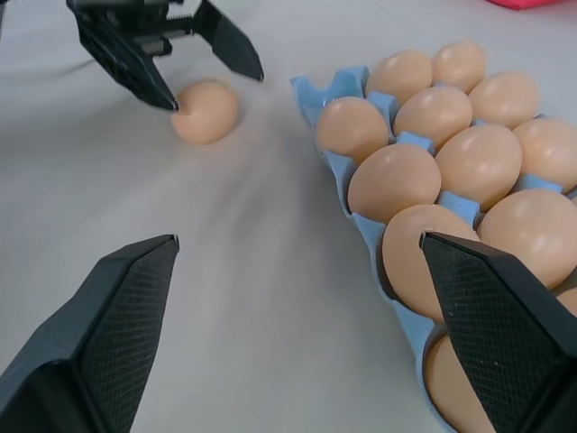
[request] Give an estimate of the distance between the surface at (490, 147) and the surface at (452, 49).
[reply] 11.4 cm
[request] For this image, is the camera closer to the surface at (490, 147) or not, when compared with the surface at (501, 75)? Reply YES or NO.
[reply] YES
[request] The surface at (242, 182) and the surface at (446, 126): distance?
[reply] 12.8 cm
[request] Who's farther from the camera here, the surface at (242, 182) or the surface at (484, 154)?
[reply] the surface at (242, 182)
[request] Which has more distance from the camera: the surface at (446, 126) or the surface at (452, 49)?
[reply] the surface at (452, 49)
